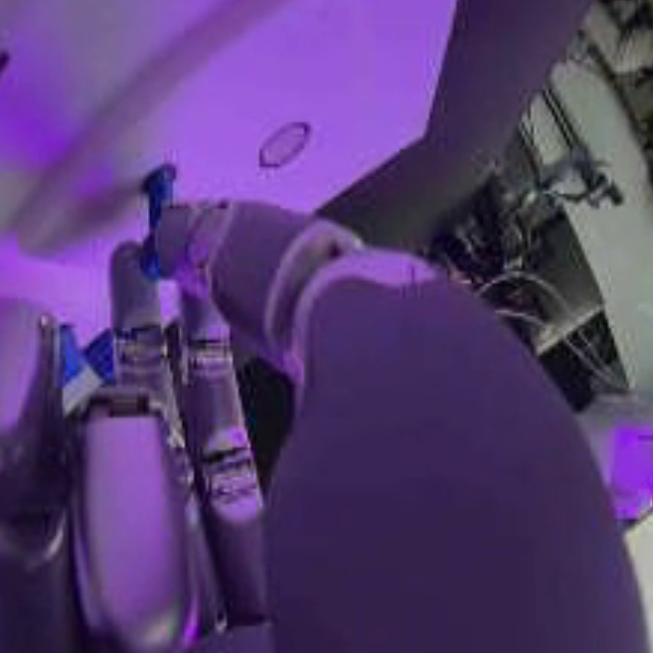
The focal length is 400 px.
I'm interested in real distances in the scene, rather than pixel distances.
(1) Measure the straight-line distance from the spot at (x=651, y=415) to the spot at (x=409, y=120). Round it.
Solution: 0.42 m
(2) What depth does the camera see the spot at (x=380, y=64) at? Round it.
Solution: 0.15 m
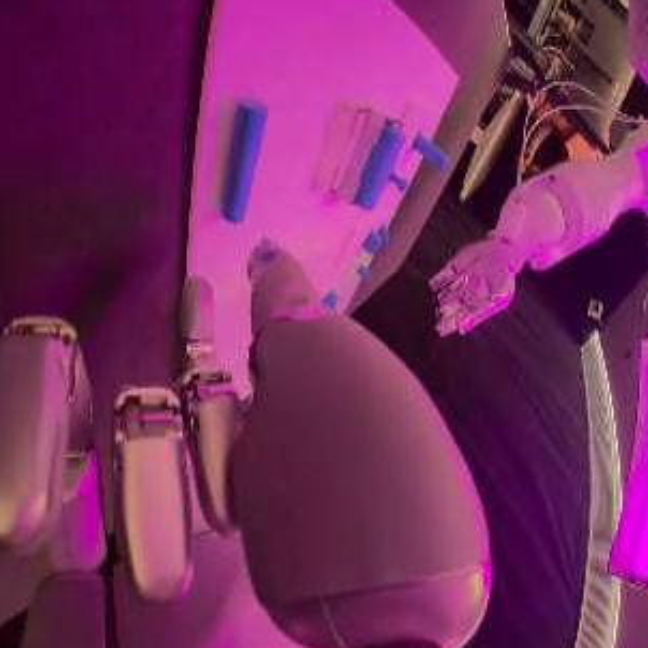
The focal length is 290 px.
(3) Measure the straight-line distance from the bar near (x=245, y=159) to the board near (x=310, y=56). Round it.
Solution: 0.06 m
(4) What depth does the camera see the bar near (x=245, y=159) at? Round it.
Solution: 0.12 m
